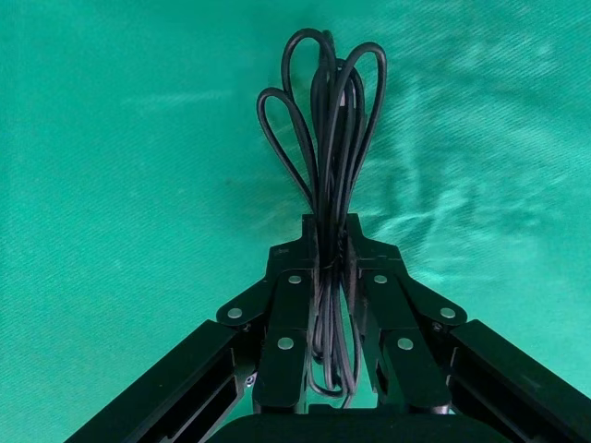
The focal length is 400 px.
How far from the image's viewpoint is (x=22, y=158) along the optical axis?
0.541ft

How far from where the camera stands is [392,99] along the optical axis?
0.531ft

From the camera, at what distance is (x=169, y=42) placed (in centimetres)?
15.4

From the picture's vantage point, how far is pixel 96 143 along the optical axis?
164 mm

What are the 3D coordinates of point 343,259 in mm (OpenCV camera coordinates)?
(17, 14, 145)

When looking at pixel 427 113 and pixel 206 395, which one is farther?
pixel 427 113

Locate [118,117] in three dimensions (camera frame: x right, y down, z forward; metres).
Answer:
(-0.070, -0.041, 0.161)

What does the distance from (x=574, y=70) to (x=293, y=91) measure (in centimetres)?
11.6

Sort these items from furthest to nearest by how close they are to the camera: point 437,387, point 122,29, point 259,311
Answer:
point 122,29, point 259,311, point 437,387

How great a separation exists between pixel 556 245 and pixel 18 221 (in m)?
0.239

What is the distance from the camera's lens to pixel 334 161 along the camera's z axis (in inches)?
5.56

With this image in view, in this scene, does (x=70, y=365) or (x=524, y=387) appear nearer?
(x=524, y=387)

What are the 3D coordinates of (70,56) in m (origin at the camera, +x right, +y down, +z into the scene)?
(-0.085, -0.062, 0.154)

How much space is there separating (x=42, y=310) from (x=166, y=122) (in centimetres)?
10.5

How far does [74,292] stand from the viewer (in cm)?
18.3

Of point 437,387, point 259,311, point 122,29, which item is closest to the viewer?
point 437,387

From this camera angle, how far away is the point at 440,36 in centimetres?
15.6

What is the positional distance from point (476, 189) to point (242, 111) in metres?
0.105

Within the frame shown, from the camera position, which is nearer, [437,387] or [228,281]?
[437,387]

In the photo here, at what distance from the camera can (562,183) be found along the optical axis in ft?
0.572

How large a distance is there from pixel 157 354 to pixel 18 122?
11.6 centimetres

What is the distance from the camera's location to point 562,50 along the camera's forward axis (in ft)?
0.523

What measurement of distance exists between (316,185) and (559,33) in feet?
0.384
